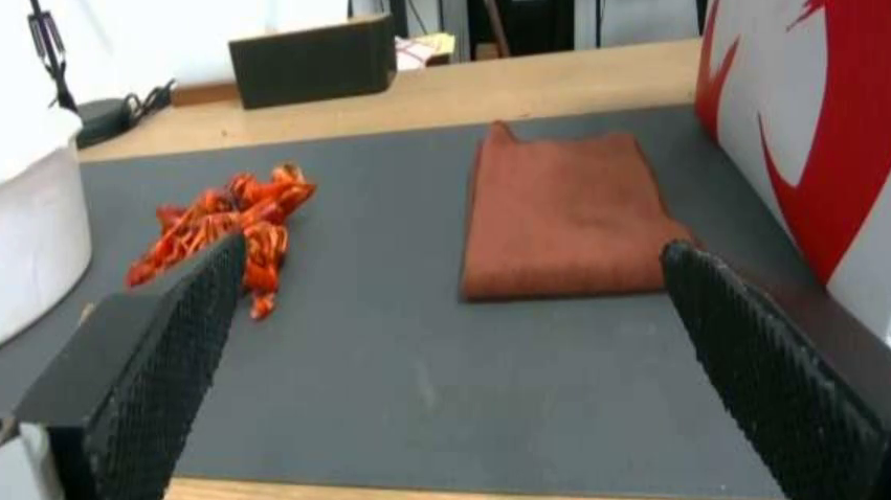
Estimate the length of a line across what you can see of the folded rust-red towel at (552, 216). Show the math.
True size: about 14.8 cm
Endpoints: (467, 209), (689, 229)
Apparent size = sqrt((689 - 467)^2 + (229 - 209)^2) = 223 px
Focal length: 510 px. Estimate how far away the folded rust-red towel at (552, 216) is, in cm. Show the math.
Distance from the camera = focal length * true size / apparent size = 510 * 14.8 / 223 = 33.8 cm
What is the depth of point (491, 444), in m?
0.245
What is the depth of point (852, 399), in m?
0.073
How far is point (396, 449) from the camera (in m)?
0.251
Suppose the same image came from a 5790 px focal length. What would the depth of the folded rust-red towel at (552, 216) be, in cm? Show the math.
Distance from the camera = focal length * true size / apparent size = 5790 * 14.8 / 223 = 384.3 cm
